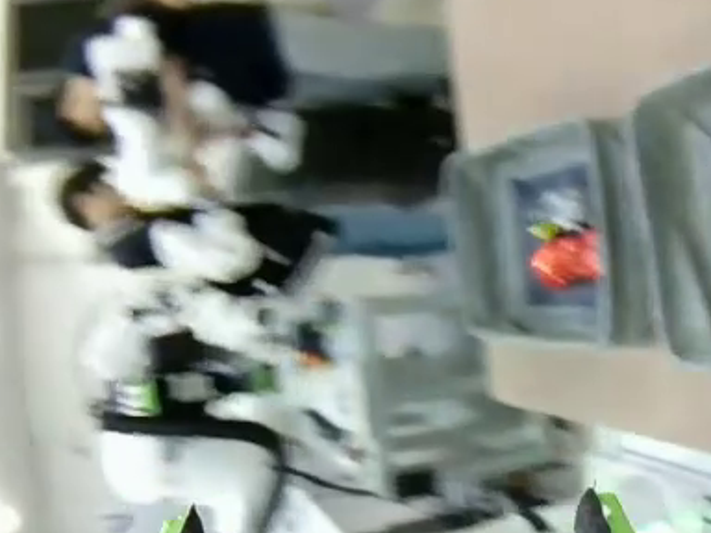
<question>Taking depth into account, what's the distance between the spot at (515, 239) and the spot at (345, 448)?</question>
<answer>The distance is about 1.42 meters.</answer>
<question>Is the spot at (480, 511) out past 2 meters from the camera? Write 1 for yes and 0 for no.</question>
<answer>1</answer>
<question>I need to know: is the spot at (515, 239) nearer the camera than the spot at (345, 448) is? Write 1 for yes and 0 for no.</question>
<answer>1</answer>
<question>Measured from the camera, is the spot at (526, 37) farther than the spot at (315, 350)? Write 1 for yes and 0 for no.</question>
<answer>0</answer>
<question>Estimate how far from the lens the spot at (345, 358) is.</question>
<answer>I'd estimate 2.05 meters.</answer>
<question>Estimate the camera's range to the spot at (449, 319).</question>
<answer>The camera is 2.32 meters from the spot at (449, 319).</answer>
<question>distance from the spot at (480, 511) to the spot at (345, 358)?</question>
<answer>Looks like 1.16 meters.</answer>
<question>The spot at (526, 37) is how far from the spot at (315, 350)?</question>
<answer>About 1.68 meters apart.</answer>
